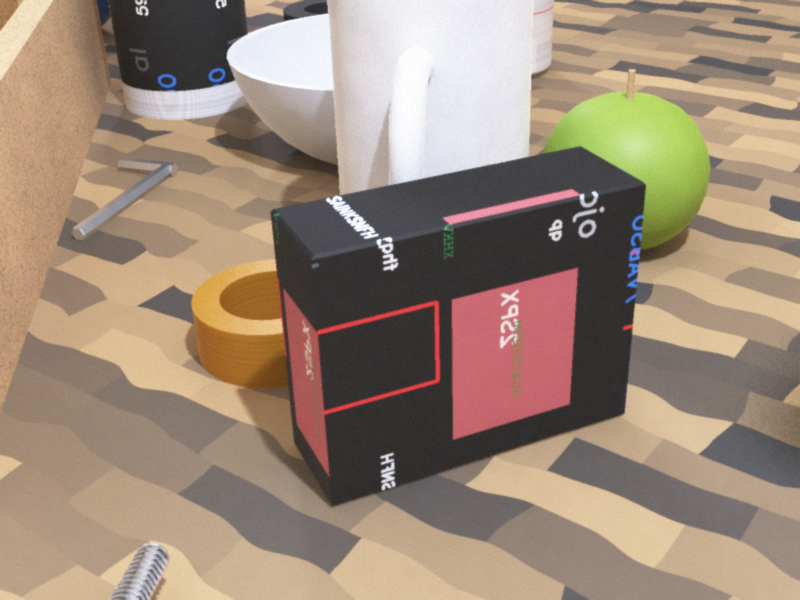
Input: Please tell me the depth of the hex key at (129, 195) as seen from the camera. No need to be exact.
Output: 17 inches
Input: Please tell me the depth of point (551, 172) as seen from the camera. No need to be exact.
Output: 10 inches
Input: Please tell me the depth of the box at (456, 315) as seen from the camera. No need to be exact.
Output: 10 inches
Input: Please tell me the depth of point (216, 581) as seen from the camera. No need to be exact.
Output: 9 inches
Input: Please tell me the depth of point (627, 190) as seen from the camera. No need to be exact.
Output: 10 inches
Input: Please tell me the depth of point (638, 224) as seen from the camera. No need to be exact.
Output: 10 inches
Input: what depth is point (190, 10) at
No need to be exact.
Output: 20 inches
